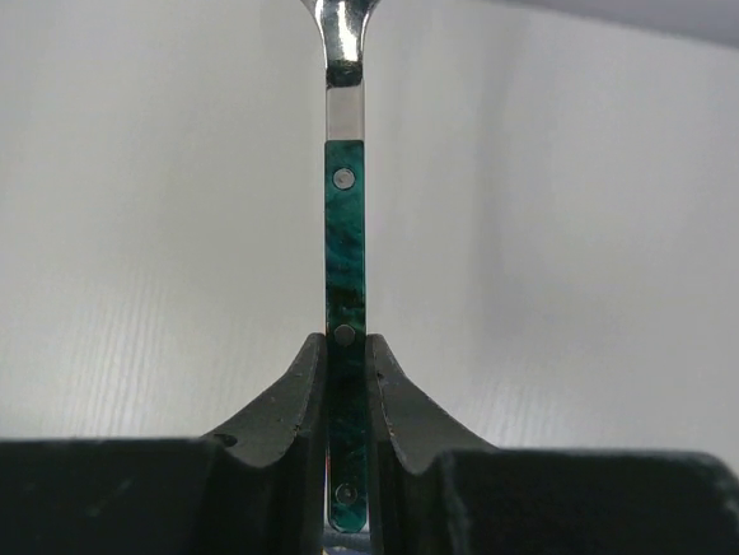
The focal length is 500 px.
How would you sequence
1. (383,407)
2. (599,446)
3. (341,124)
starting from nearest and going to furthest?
(383,407) < (341,124) < (599,446)

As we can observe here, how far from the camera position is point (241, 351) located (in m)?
0.253

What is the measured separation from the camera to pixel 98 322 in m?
0.256

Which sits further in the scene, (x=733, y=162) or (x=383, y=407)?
(x=733, y=162)

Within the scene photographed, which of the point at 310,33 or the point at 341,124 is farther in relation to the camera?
the point at 310,33

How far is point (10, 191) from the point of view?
260 millimetres

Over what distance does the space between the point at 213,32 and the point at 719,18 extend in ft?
0.838

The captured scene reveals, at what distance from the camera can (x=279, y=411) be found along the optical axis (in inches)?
3.47

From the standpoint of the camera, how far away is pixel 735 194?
25.2cm

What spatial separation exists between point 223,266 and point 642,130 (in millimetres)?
226

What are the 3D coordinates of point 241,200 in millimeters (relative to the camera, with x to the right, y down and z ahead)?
(-67, -40, 257)

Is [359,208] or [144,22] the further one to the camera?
[144,22]

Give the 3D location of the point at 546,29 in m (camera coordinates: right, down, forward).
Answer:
(0.092, -0.129, 0.259)

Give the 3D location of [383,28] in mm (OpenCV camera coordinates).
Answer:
(7, -131, 261)

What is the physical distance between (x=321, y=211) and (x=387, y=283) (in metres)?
0.050

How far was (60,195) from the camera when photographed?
0.851 ft

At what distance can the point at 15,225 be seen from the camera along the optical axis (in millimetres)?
259

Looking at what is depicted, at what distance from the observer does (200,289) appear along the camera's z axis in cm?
25.5

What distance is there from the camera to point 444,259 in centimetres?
25.4

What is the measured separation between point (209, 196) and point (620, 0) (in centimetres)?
23.0

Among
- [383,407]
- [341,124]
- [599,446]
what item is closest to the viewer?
[383,407]

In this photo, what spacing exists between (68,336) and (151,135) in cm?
11.4

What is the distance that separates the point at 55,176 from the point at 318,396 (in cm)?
23.9
